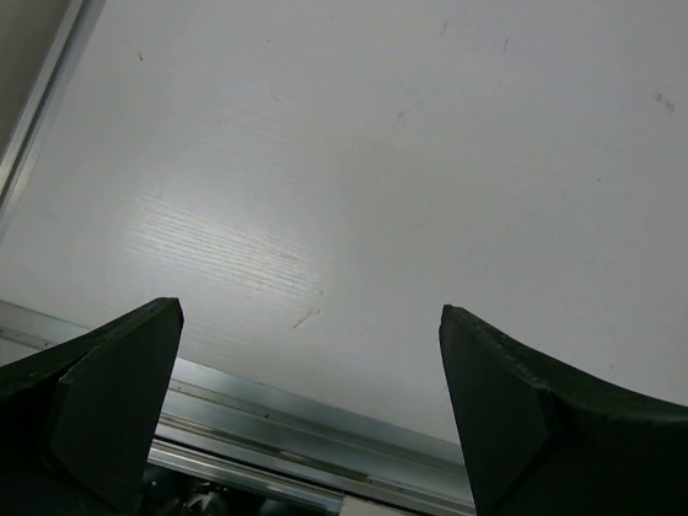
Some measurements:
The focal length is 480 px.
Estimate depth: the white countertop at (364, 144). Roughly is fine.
44 cm.
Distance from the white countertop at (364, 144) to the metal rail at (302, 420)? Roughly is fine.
25 cm.
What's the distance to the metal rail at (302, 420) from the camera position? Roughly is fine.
41 cm.
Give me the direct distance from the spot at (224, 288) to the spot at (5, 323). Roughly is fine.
18 cm.
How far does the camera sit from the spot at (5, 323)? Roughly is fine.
39 cm.
